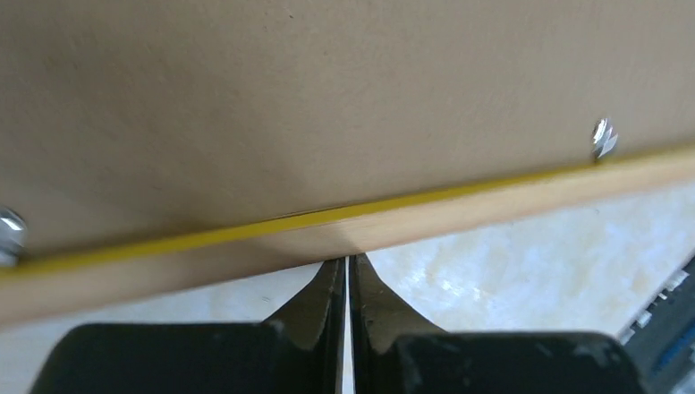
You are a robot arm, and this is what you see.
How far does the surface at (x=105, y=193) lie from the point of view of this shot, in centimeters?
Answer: ~11.2 cm
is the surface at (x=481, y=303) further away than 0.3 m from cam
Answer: no
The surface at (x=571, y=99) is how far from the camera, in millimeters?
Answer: ~149 mm
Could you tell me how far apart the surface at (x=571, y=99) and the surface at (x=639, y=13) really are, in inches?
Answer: ~1.5 in
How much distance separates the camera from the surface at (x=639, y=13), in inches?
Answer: ~5.6 in
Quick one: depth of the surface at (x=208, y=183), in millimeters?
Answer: ~120 mm
